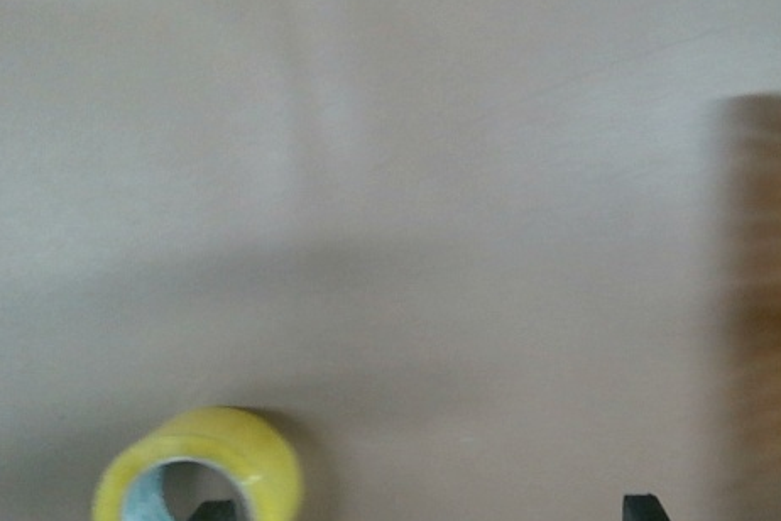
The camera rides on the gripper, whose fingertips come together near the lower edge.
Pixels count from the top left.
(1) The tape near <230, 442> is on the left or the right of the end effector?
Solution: left
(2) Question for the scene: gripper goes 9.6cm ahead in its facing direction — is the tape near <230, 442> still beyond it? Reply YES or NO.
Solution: YES.
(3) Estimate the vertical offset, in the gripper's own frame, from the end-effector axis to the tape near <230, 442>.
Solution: Down: 6.5cm.
